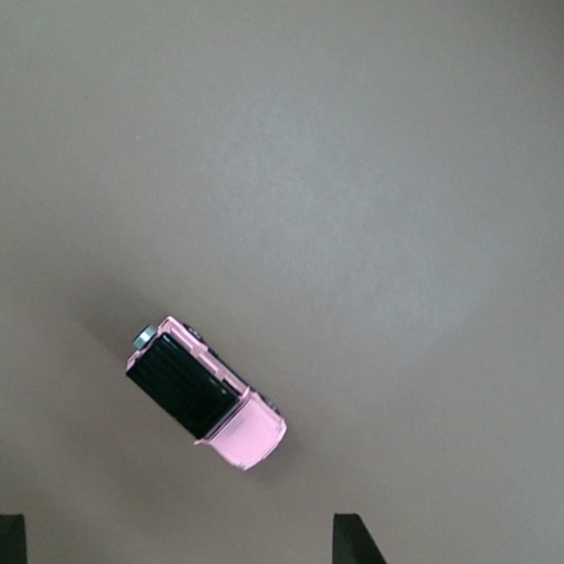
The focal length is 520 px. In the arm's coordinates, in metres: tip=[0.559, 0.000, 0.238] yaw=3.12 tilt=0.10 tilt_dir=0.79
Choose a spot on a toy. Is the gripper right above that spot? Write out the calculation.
Toy: pixel (206, 391)
Where the gripper would land: (218, 369)
Offset right in the image ≈ -0.008 m
Offset up in the image ≈ -0.013 m
Image right, in the arm's axes = (cos(yaw), sin(yaw)) = (cos(3.12), sin(3.12)) = (-1.000, 0.022)
Image up, in the arm's axes = (-sin(yaw), cos(yaw)) = (-0.022, -1.000)
Move = offset right × image right + offset up × image up = -0.008 × (-1.000, 0.022) + (-0.013) × (-0.022, -1.000) = (0.008, 0.013) m
New position = tip + move = (0.559, 0.000) + (0.008, 0.013) = (0.567, 0.013) m
Length of the move = √(0.008² + 0.013²) = 0.015 m
Lined up (within 0.02 m)? 0.015 < 0.02, so yes
